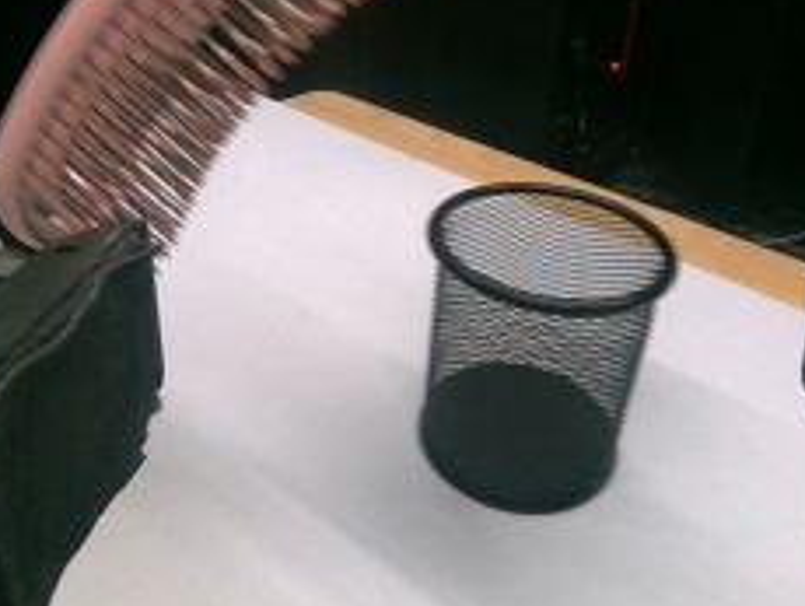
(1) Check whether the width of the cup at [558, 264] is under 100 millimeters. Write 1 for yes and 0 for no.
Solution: 1
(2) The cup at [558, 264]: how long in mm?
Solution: 126
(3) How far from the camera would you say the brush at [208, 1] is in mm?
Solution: 145
